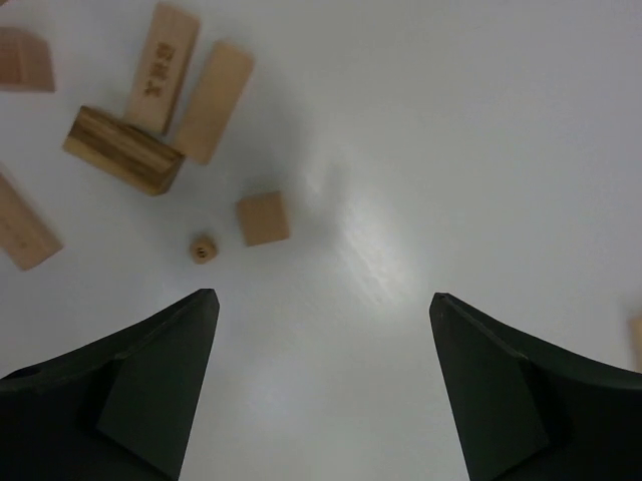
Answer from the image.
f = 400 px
Drag the light wooden cube at (25, 57) horizontally toward the nearest side edge of the frame. Which of its sides is at the back, right or left?

Right.

If detections are sorted by top-left-origin y in descending order, which comes first, the small cube at (262, 214) or the light wooden cube at (25, 57)?

The small cube.

If the photo were a map with north at the top, would the small cube at (262, 214) be north of the light wooden cube at (25, 57)?

No.

If I crop a thin strip at a time from the left side, which of the small cube at (262, 214) or the light wooden cube at (25, 57) stays in the picture longer?

The small cube.

